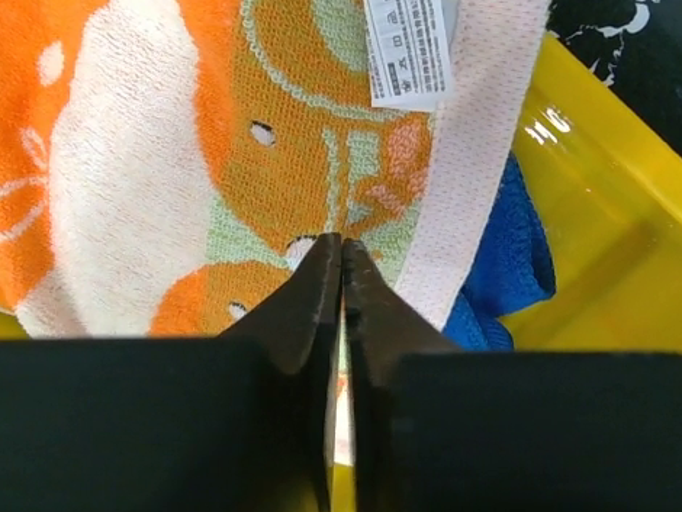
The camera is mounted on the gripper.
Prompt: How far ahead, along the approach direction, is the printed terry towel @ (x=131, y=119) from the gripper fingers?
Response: 43 millimetres.

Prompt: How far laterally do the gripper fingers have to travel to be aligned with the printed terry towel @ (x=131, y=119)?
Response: Left 65 millimetres.

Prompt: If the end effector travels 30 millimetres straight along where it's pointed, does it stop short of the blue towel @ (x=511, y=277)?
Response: Nope.

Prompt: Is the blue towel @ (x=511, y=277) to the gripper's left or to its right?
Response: Right.

